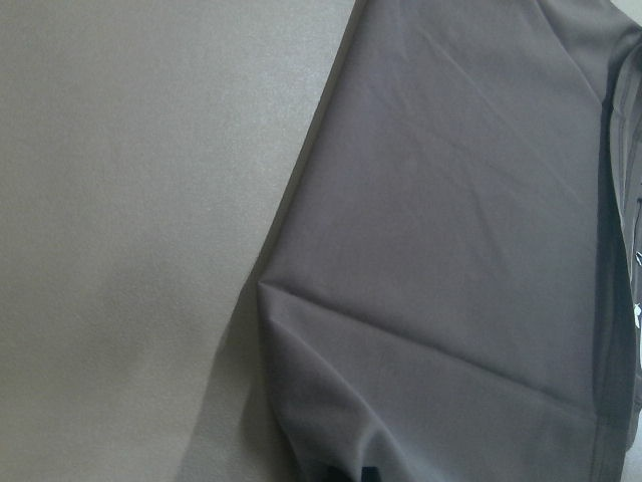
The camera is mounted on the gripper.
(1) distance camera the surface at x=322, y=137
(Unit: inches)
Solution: ~8.6 inches
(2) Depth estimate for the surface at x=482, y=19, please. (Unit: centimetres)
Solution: ~31.0 centimetres
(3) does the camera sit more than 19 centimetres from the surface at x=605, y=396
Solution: yes
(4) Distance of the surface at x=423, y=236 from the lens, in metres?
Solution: ~0.255 metres
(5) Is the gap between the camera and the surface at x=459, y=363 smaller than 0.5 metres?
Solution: yes
